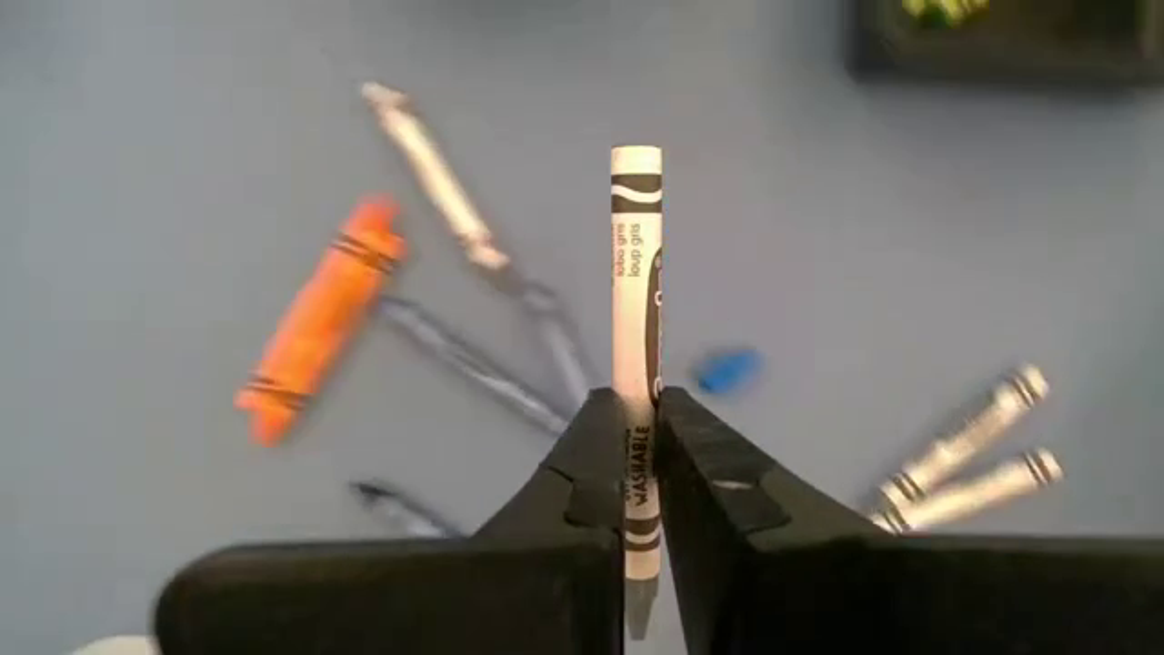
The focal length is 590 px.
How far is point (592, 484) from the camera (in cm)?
6.9
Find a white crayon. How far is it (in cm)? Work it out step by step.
Pixel: (1024, 388)
Edge pixels: (890, 505), (1042, 375)
Size in pixels = sqrt((1042 - 890)**2 + (505 - 375)**2) = 200 px
Real size ~ 7.9 cm
Distance from the camera = focal length * real size / size in pixels = 590 * 7.9 / 200 = 23.3 cm
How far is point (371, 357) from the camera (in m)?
0.22
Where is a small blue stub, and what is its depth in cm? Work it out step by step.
Pixel: (730, 370)
Edge pixels: (699, 386), (759, 356)
Size in pixels = sqrt((759 - 699)**2 + (386 - 356)**2) = 67 px
Real size ~ 2.6 cm
Distance from the camera = focal length * real size / size in pixels = 590 * 2.6 / 67 = 22.9 cm
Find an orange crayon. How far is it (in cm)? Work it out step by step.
Pixel: (324, 315)
Edge pixels: (251, 425), (395, 209)
Size in pixels = sqrt((395 - 251)**2 + (425 - 209)**2) = 260 px
Real size ~ 9.7 cm
Distance from the camera = focal length * real size / size in pixels = 590 * 9.7 / 260 = 22.0 cm
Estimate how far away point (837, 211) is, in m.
0.23
